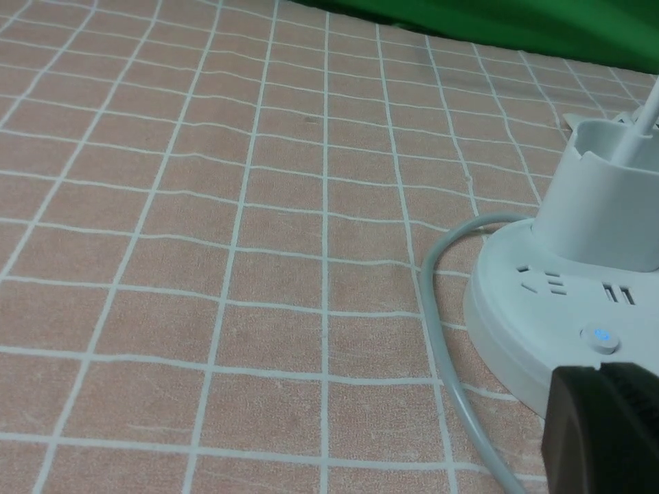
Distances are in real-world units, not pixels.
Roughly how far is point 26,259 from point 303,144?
0.663ft

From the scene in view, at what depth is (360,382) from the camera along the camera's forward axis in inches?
11.18

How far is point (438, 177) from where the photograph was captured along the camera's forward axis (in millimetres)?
438

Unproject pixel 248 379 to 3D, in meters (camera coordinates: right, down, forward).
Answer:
(-0.036, 0.059, 0.278)

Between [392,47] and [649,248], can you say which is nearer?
[649,248]

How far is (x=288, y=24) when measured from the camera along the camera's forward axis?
0.632 m

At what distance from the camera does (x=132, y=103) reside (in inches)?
18.12

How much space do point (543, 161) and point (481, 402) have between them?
10.15 inches

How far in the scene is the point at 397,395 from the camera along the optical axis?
28.0 centimetres

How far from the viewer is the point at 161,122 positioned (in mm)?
445

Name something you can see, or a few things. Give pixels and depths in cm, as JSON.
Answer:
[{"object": "lit button", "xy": [600, 335], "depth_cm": 27.4}]

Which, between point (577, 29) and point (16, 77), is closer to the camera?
point (16, 77)

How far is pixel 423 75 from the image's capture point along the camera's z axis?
22.87 inches

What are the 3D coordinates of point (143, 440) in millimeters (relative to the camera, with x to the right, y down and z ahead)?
(-73, 77, 249)

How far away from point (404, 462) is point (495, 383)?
0.215 ft

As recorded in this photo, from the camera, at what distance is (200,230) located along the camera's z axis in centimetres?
35.6

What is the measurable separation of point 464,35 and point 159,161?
397 mm
